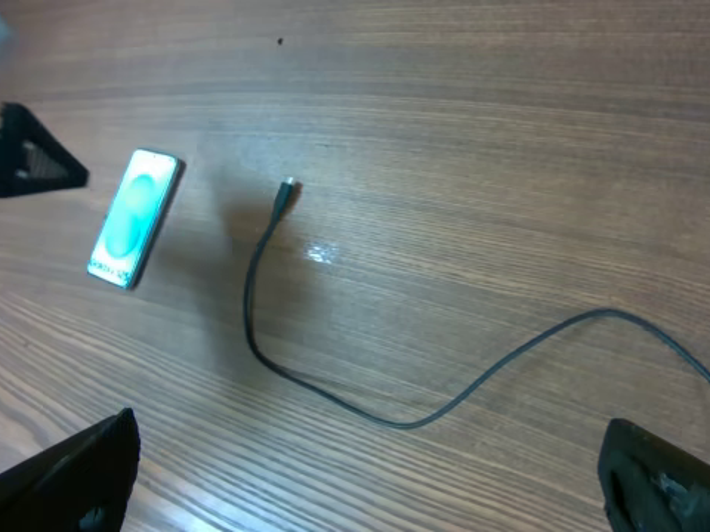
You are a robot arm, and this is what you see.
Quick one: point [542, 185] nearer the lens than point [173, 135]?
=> yes
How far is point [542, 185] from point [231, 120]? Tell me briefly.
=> Measured point to point, point [542, 185] and point [231, 120] are 0.31m apart.
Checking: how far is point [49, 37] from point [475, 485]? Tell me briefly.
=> A string stretched from point [49, 37] to point [475, 485] would measure 0.75m.
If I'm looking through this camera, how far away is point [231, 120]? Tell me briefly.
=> The distance from the camera to point [231, 120] is 0.49m.
